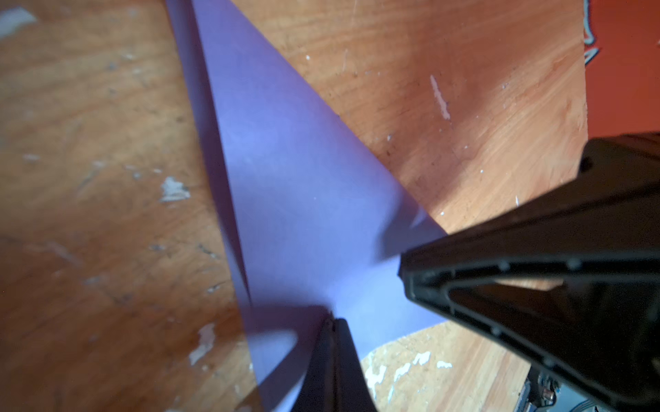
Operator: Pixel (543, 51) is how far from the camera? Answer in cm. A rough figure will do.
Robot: Its depth is about 24 centimeters.
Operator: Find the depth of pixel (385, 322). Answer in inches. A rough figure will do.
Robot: 5 inches, roughly.
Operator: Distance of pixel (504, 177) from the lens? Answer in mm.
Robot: Pixel (504, 177) sits about 195 millimeters away.
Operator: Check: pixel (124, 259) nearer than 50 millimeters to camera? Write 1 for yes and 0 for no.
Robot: 0
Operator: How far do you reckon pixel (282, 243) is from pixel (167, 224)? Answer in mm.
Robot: Roughly 35 millimeters in a straight line.
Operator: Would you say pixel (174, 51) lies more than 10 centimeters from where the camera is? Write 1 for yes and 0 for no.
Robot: 0
